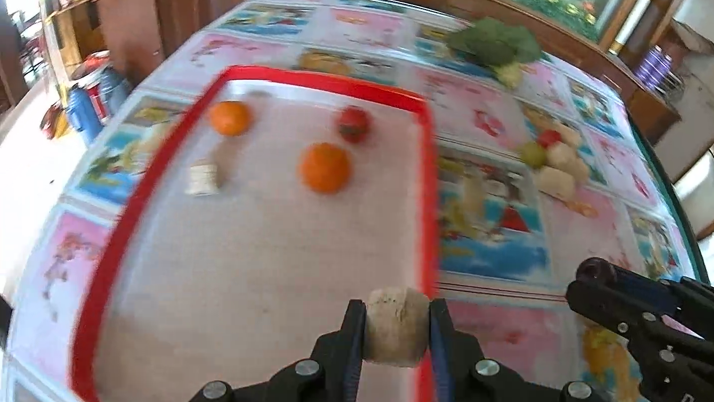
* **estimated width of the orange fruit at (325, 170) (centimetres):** 3.5
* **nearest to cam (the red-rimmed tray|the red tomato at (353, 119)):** red-rimmed tray
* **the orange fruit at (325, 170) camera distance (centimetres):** 19.6
